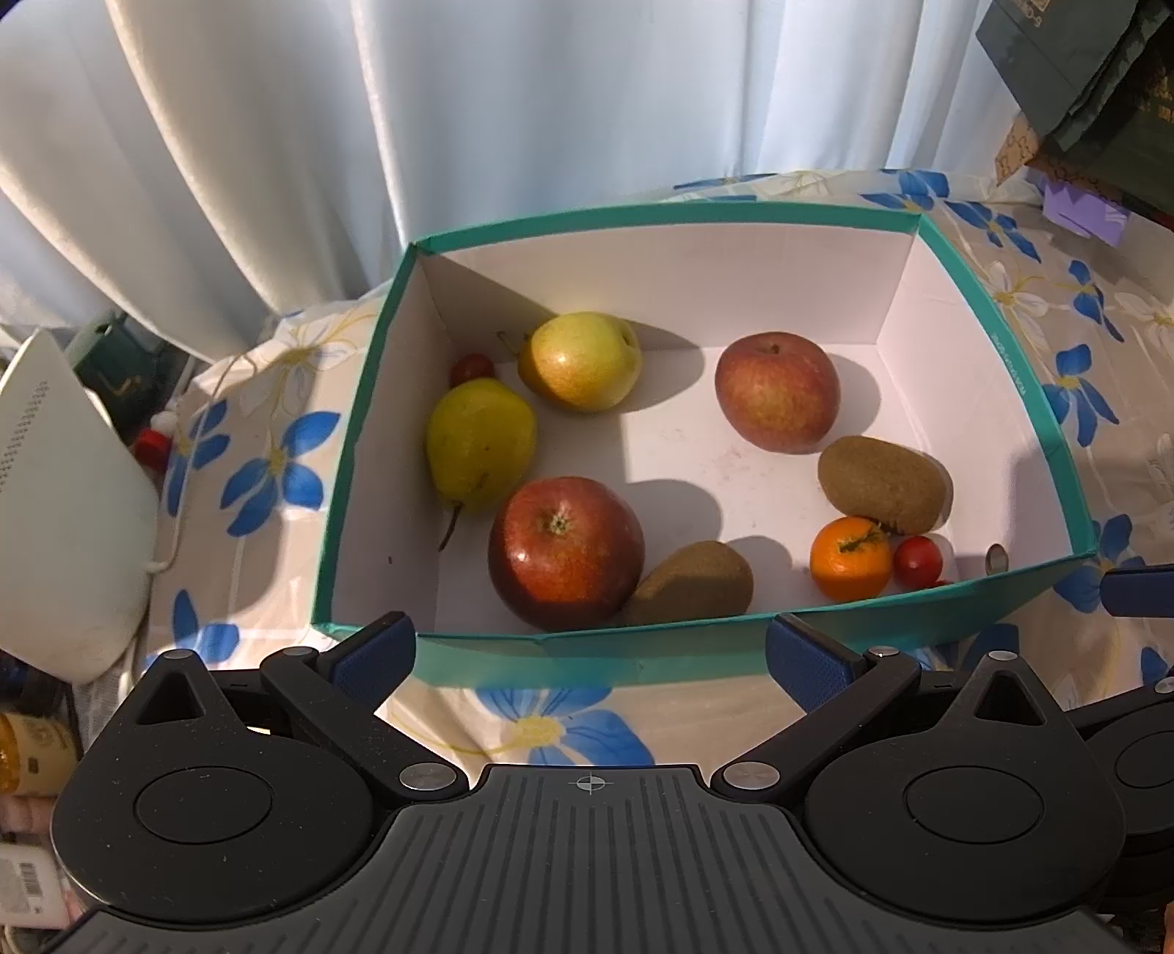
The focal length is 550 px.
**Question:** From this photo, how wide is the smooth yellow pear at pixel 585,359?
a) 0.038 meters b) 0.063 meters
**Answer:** b) 0.063 meters

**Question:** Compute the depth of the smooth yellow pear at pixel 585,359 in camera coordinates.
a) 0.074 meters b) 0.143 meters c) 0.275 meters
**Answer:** c) 0.275 meters

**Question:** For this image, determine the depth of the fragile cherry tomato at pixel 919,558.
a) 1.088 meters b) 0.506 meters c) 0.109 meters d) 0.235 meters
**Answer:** d) 0.235 meters

